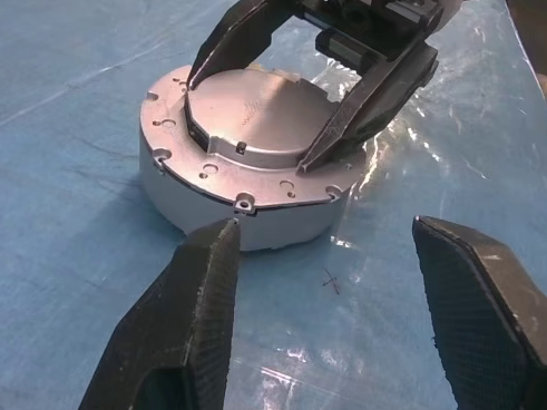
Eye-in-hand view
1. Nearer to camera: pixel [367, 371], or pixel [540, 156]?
Pixel [367, 371]
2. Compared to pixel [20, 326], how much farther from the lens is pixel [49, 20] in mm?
186mm
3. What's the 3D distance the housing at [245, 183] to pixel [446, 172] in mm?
136mm
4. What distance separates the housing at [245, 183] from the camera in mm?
157mm
